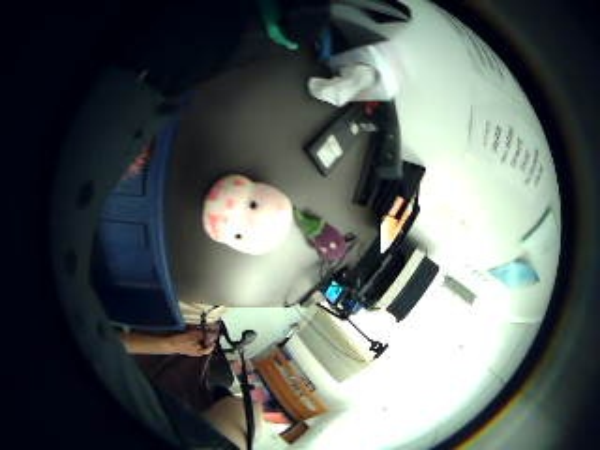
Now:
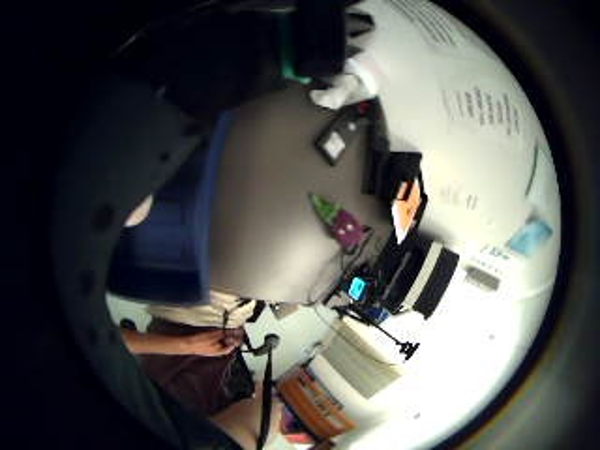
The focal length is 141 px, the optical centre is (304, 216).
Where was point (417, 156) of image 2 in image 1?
[420, 170]
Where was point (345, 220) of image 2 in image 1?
[329, 238]
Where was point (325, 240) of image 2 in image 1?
[305, 253]
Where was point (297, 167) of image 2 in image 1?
[282, 176]
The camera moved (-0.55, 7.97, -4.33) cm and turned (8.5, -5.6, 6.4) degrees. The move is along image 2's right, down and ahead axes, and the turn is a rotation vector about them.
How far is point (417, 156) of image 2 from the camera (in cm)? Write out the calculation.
Match in image 1: (420, 170)
Lens distortion: too large to triangulate
Estimated depth ≈ 43.0 cm
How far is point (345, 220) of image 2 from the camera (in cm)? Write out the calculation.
Match in image 1: (329, 238)
Lens distortion: small
Without the rotation = (329, 238) rotated by (-8.5, 5.6, -6.4) degrees = (348, 257)
Parallax in y = 257 - 220 = 37 px
Pixels from centre = 257 - 216 = 41 px
Depth = (focal length · move down - pixels from centre · move ahead) / parallax = (141 · 7.97 - 41 · (-4.33)) / 37 = (1123.77 - (-177.53)) / 37 = 1301.3 / 37 = 35.2 cm
